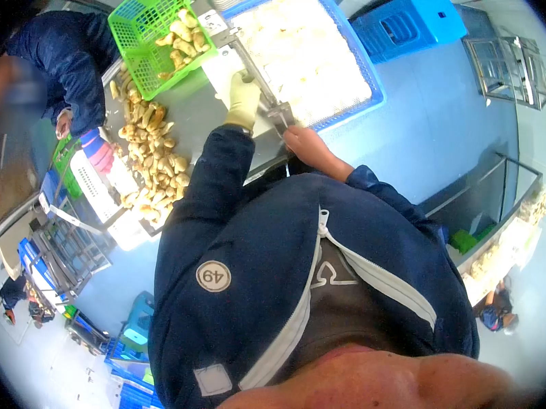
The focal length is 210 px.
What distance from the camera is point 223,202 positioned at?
32.9 cm

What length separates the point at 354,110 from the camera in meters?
0.692

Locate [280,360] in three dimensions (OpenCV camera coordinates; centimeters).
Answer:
(0.4, 10.8, 11.6)

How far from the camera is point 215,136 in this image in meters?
0.362

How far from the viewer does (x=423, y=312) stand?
4.46 inches

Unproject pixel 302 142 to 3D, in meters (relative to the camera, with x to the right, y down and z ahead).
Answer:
(0.057, -0.123, 0.400)

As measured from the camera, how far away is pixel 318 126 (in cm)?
73.2

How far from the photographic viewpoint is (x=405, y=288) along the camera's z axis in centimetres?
12.2

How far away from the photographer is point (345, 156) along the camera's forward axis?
1.346 meters

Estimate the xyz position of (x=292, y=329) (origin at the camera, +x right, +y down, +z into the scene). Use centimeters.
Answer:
(1.3, 8.7, 12.6)

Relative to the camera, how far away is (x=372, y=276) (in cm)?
13.6

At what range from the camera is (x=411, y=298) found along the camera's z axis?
118mm

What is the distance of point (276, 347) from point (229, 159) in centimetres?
29.4
